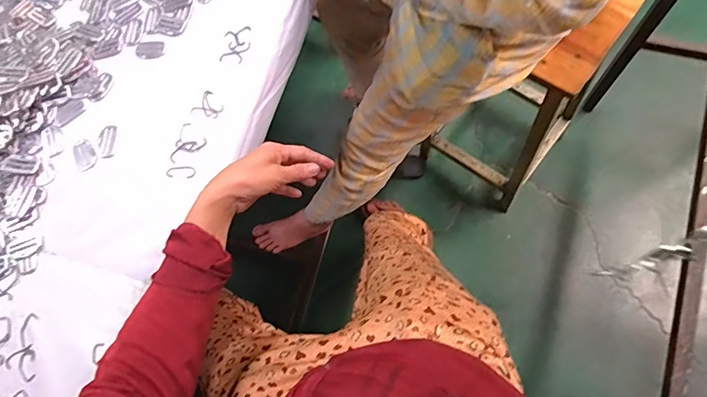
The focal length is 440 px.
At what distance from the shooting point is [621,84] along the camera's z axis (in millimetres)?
1276

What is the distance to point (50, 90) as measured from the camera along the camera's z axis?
2.010 feet

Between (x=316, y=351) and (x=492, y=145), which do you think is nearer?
(x=316, y=351)

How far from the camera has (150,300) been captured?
42.2 cm

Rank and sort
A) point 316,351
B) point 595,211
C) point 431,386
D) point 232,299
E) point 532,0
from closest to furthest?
point 431,386 → point 532,0 → point 316,351 → point 232,299 → point 595,211

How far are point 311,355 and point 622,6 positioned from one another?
760 millimetres

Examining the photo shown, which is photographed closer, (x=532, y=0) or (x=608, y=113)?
(x=532, y=0)

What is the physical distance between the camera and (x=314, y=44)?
4.618 ft

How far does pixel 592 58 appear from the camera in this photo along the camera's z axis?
0.733m

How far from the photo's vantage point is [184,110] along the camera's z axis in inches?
23.30

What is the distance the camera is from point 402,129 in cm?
81.5

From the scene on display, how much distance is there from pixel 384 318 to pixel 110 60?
53.2 cm

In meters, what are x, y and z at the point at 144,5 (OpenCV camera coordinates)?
(-0.317, -0.292, 0.662)

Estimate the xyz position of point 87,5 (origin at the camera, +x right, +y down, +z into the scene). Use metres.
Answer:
(-0.410, -0.298, 0.674)

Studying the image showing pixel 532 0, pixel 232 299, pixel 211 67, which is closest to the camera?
pixel 532 0

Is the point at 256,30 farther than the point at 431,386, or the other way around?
the point at 256,30

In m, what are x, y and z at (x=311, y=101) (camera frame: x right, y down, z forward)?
(-0.150, -0.346, 1.563)

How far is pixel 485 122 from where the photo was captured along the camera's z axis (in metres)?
1.389

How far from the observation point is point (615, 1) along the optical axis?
2.491 feet

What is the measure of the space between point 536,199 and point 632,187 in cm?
23.9

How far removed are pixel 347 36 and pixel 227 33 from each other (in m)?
0.443

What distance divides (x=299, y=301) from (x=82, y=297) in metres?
0.681

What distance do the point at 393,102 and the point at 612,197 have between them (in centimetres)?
77.9
